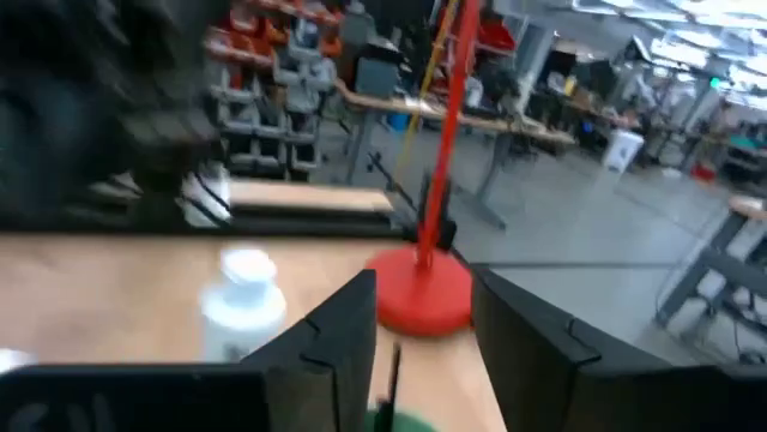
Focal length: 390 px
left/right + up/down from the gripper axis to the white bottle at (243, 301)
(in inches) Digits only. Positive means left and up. (3.6, -2.6)
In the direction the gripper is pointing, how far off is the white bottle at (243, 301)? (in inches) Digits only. 3.6
